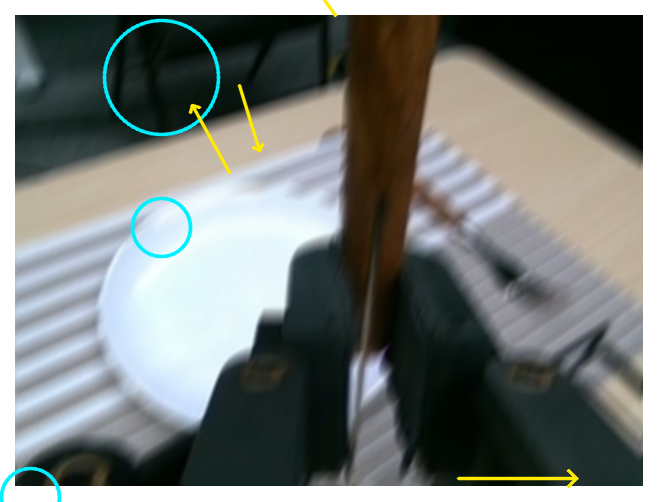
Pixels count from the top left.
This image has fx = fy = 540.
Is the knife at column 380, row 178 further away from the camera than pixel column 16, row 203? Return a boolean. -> false
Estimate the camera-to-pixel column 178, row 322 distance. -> 34.7 cm
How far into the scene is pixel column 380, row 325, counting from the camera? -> 9.9 cm
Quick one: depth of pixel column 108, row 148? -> 143.1 cm
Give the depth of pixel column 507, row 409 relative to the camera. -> 6.5 cm
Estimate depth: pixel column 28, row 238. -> 38.9 cm
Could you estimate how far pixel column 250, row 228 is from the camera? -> 40.8 cm
